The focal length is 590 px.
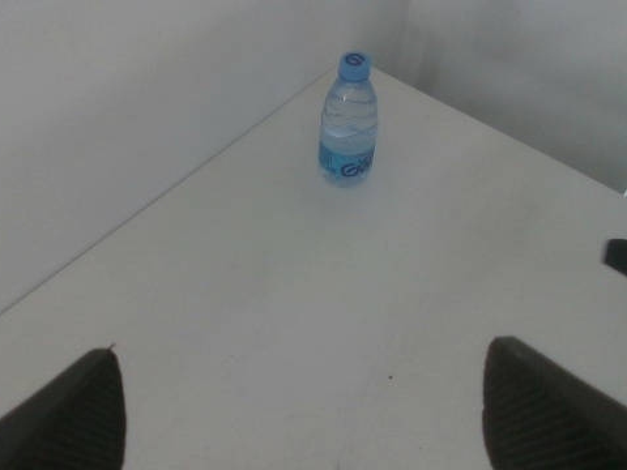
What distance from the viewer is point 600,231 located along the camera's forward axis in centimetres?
67.8

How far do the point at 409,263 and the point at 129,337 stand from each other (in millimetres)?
306

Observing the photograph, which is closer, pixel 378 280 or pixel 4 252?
pixel 4 252

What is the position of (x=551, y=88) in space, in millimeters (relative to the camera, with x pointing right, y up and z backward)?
(338, 209, -861)

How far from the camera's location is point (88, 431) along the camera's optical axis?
0.097m

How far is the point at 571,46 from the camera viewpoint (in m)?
0.801

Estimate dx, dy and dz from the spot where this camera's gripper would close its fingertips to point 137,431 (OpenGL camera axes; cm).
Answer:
(-16.0, -15.1, -41.9)

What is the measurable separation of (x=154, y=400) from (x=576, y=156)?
27.64 inches

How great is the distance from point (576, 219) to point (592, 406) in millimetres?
654

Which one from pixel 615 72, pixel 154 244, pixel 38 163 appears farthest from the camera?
pixel 615 72

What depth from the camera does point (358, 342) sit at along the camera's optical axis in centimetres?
59.2

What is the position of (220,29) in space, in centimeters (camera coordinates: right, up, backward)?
(-10.0, 22.0, -63.2)

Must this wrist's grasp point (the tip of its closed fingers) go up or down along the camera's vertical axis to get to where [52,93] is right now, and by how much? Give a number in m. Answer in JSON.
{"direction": "up", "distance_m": 0.153}

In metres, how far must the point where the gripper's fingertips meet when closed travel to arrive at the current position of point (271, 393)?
0.460

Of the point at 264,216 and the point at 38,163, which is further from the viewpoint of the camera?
the point at 264,216

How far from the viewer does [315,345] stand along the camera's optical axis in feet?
1.936

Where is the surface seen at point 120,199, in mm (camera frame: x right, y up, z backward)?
(-217, 40, -657)

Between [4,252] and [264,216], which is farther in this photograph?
[264,216]

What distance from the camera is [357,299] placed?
62.3 centimetres

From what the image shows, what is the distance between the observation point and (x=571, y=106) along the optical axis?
2.816 ft

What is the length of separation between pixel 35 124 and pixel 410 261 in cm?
39.8

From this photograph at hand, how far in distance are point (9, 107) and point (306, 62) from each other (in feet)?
1.360

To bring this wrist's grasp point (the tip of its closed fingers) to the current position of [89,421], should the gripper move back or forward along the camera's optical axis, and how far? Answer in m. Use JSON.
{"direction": "back", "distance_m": 0.021}

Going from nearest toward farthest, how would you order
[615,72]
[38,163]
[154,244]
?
1. [38,163]
2. [154,244]
3. [615,72]

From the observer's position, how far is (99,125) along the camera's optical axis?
1.881 ft

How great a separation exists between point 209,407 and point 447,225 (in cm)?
33.2

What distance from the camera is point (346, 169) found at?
2.233 ft
